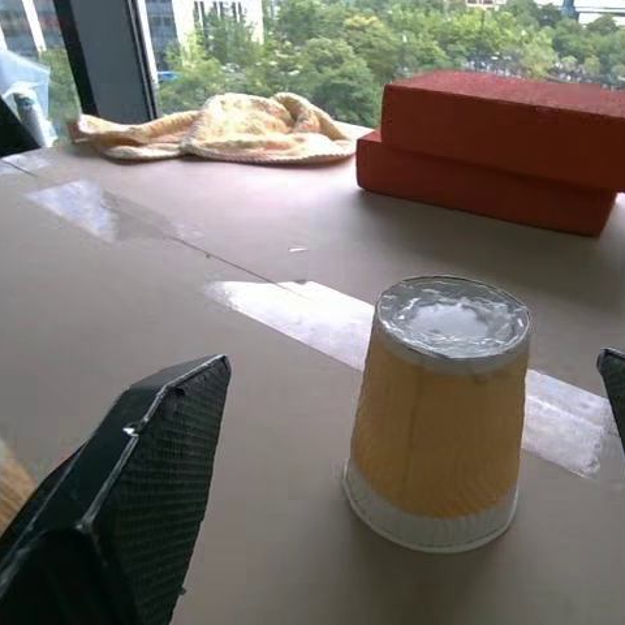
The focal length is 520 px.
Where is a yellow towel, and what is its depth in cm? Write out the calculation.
Position in the image: (238, 129)
Edges: (72, 133), (337, 126)
Apparent size = sqrt((337 - 72)^2 + (133 - 126)^2) = 265 px
Actual size: about 31.4 cm
Depth = focal length * actual size / apparent size = 520 * 31.4 / 265 = 61.6 cm
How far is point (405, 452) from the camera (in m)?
0.17
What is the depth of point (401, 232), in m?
0.40
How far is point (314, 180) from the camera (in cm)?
51.1
